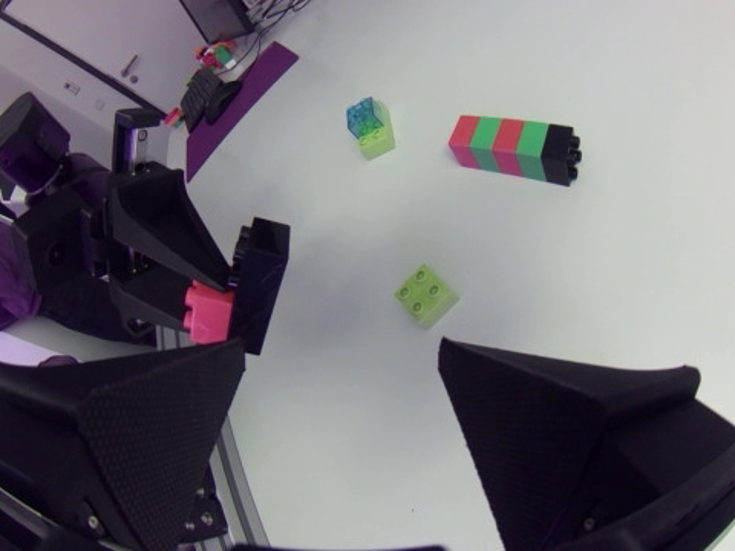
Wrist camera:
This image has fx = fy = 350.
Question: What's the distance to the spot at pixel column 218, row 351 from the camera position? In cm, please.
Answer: 9cm

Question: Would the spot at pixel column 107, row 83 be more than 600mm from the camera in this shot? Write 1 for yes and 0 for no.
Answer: 1

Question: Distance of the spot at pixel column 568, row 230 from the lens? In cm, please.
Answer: 21cm

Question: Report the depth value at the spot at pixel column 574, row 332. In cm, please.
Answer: 19cm

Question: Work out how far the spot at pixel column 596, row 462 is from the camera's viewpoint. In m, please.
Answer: 0.04m

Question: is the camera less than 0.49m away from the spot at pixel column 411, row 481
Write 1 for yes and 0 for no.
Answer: 1

